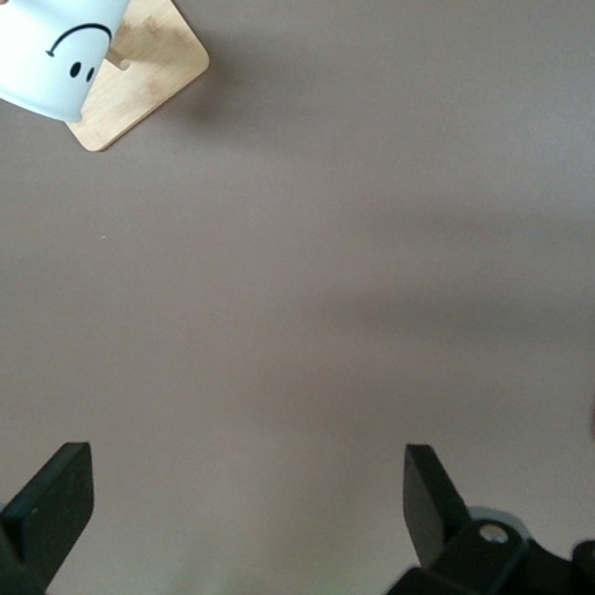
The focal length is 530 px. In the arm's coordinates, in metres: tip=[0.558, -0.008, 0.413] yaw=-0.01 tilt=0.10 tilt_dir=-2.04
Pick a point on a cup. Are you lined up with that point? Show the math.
Cup: pixel (36, 48)
Spot straight below the gripper: (289, 261)
Error right in the image ≈ -0.121 m
Error up in the image ≈ 0.159 m
Image right, in the arm's axes = (cos(yaw), sin(yaw)) = (cos(-0.01), sin(-0.01)) = (1.000, -0.010)
Image up, in the arm's axes = (-sin(yaw), cos(yaw)) = (0.010, 1.000)
Move = error right · image right + error up · image up = -0.121 · (1.000, -0.010) + 0.159 · (0.010, 1.000) = (-0.119, 0.160) m
New position = tip + move = (0.558, -0.008) + (-0.119, 0.160) = (0.439, 0.152) m
Distance to move = √((-0.119)² + 0.160²) = 0.199 m
Lined up (within 0.02 m)? 0.199 ≥ 0.02, so no
